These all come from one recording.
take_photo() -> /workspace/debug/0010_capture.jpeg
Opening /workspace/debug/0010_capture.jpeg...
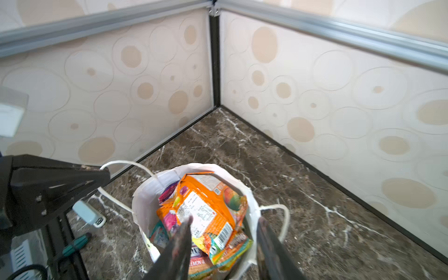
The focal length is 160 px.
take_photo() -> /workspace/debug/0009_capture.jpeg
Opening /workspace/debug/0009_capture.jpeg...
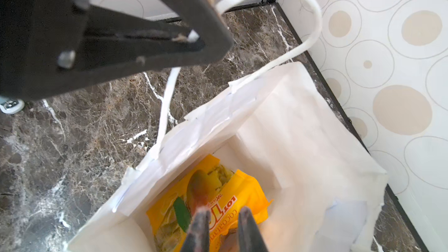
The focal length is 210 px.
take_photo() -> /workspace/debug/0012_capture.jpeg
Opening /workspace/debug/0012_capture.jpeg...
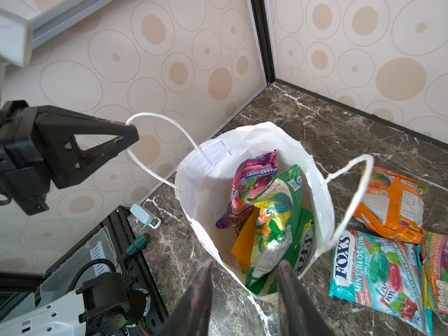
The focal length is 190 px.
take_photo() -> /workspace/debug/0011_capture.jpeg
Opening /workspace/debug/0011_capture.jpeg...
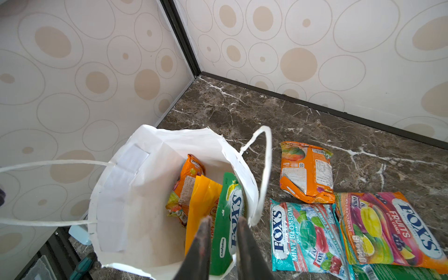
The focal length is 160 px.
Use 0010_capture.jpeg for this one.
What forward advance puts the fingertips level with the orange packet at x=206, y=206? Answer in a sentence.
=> The along-axis distance from the fingertips to the orange packet at x=206, y=206 works out to 5.4 inches.
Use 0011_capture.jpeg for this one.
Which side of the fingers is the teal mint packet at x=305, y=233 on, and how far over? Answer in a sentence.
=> The lateral offset of the teal mint packet at x=305, y=233 from the gripper fingertips is 6.8 inches right.
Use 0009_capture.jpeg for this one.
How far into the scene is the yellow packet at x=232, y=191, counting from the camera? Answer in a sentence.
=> The range from the camera to the yellow packet at x=232, y=191 is 10.1 inches.
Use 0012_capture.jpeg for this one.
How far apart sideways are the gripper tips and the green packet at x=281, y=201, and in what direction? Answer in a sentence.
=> To line the gripper up with the green packet at x=281, y=201, it needs to move 1.9 inches right.
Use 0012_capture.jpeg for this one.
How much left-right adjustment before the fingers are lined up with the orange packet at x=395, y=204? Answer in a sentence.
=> For the fingers to line up with the orange packet at x=395, y=204, the hand should shift 12.1 inches right.
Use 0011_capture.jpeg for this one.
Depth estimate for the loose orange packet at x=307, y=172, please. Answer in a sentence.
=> From the lens, the loose orange packet at x=307, y=172 is about 14.7 inches away.
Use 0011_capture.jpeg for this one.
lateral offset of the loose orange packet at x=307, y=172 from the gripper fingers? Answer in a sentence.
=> The left-right offset of the loose orange packet at x=307, y=172 with respect to the end effector is 8.0 inches right.
